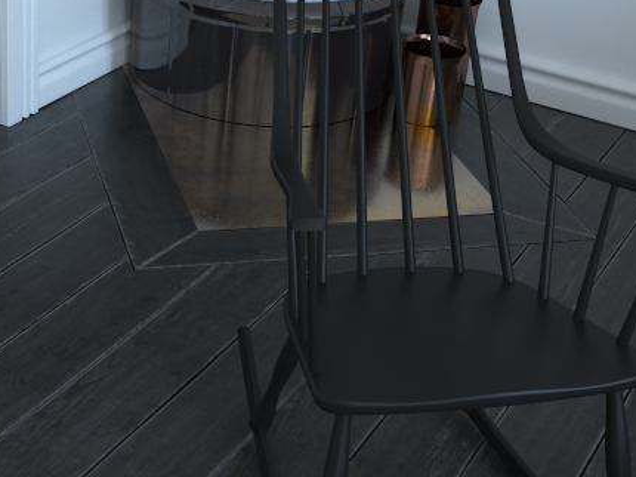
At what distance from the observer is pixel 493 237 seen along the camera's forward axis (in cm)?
302

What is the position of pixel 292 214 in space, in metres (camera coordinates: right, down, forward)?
(-0.03, -0.03, 1.68)

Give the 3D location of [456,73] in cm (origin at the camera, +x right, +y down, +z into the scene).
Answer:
(36, -43, 346)

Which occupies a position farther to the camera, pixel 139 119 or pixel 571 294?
pixel 139 119

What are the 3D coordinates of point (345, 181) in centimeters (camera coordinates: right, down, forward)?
(6, -14, 318)

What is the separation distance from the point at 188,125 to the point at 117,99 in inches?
9.3

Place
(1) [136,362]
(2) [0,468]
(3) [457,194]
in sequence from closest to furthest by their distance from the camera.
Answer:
(2) [0,468] → (1) [136,362] → (3) [457,194]

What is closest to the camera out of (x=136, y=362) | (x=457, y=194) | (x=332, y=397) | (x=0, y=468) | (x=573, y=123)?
(x=332, y=397)

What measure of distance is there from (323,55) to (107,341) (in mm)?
739

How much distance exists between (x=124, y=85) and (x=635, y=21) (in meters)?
1.37

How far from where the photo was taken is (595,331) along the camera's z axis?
6.61ft

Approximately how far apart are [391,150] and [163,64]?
0.64m

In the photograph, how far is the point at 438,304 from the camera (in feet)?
6.81

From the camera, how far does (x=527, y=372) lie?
187cm

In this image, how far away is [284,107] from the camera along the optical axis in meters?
2.01

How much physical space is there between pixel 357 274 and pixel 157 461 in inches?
18.2

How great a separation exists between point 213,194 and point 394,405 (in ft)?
4.50

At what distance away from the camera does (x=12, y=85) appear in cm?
321

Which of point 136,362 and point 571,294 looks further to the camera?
point 571,294

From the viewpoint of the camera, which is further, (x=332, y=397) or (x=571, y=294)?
(x=571, y=294)

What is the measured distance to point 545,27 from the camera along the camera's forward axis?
365cm

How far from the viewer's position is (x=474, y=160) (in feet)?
11.0

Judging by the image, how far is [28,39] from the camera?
321 cm
